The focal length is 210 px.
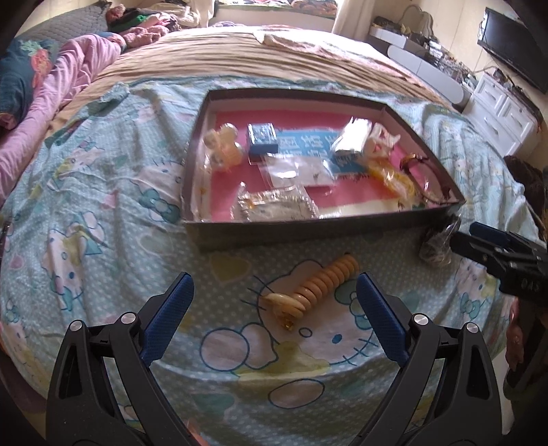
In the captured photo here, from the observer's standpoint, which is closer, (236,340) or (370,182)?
(236,340)

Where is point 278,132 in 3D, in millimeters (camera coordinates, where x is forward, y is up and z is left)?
(254, 111, -6)

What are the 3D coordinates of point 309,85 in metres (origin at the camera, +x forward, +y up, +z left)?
(0.368, 0.275, -0.074)

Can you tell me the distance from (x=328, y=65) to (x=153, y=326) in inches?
27.46

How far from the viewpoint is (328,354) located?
12.2 centimetres

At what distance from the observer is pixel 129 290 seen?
0.127m

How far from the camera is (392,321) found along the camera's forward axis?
0.226 feet

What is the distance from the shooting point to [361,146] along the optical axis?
214mm

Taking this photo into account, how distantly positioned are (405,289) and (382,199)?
0.100 m

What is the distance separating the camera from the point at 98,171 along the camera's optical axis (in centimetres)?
20.1

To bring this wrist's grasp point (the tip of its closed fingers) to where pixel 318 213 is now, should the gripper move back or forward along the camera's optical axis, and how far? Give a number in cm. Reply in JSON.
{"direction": "forward", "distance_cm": 3.9}

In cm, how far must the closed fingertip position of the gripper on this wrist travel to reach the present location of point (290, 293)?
2.7

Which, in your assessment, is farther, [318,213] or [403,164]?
[403,164]

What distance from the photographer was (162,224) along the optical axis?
0.165m

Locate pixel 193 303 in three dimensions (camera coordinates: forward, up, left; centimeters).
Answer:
(13.2, -5.9, 5.6)

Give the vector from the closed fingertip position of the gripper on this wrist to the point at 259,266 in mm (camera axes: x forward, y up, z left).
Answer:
(25, 0, 10)

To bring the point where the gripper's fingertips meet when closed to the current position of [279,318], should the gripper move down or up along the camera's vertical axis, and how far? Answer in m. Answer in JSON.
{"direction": "down", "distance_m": 0.032}

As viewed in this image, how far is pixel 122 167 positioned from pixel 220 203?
15.0 cm

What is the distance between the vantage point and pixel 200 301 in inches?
5.29

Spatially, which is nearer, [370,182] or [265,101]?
[370,182]

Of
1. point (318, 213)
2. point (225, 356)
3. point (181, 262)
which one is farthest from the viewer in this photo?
point (318, 213)

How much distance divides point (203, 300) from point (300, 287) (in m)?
0.068

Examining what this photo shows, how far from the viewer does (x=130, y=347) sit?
5.0cm

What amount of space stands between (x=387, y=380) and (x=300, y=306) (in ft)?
0.322

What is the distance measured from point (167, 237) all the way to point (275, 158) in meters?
0.122

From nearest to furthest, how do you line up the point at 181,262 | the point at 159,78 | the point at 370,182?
the point at 181,262
the point at 370,182
the point at 159,78

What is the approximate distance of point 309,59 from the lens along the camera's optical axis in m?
0.511
